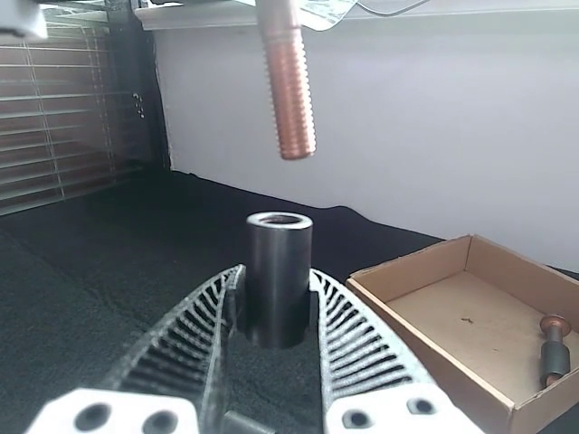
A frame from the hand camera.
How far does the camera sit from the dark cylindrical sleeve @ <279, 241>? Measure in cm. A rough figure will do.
Around 11 cm.

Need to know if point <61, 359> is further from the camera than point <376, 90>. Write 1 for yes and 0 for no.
0

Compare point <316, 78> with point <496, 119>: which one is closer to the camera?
Closer: point <496, 119>

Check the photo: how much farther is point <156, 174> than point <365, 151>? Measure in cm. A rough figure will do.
Roughly 25 cm.

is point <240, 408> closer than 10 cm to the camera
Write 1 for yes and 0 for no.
0

